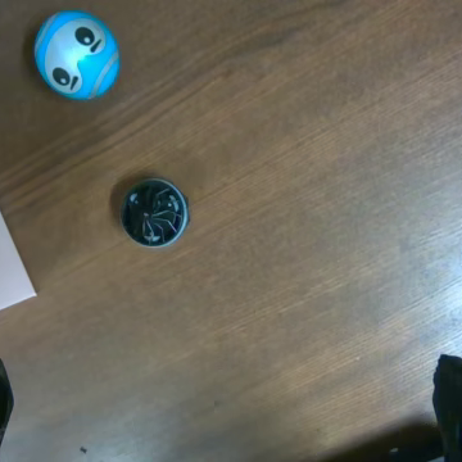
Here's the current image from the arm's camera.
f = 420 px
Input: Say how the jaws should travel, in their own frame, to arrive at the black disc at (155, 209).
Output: 1.7 in to the left, 1.8 in down and 8.7 in forward.
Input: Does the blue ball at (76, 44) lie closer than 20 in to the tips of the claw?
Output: Yes.
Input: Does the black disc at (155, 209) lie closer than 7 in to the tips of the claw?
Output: No.
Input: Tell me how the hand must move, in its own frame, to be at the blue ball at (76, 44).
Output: 3.6 in to the left, 2.7 in up and 9.2 in forward.
